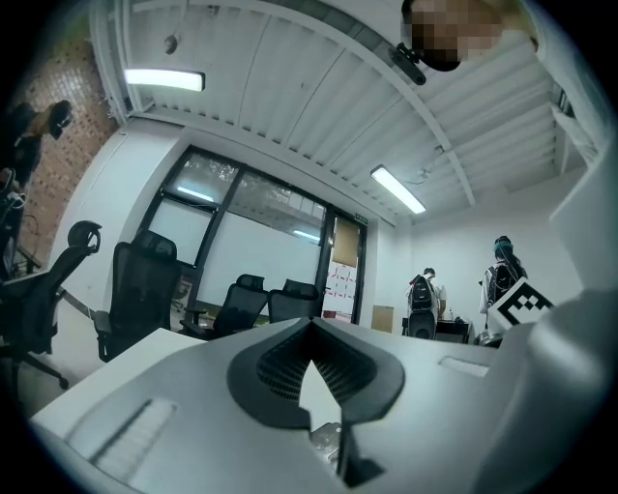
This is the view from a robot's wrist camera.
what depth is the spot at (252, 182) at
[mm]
About 1949 millimetres.
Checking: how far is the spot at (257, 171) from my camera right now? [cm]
Close to 197.4 centimetres.
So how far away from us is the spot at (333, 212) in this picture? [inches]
I'd estimate 98.7 inches.
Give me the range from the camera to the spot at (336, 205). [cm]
It's 253.3 centimetres away.
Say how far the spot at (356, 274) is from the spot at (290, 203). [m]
Close to 1.625 metres.
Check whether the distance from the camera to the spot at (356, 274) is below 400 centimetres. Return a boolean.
True
